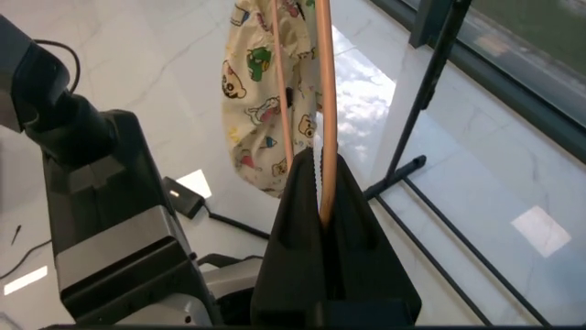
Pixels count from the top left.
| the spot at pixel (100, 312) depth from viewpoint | 36.2 cm. |
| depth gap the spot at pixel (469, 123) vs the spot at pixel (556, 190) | 19.7 cm. |
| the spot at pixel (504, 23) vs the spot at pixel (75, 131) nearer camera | The spot at pixel (75, 131). |
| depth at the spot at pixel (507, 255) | 101.8 cm. |
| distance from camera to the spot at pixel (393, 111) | 138.5 cm. |
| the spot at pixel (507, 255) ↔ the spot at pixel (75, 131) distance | 126.9 cm. |
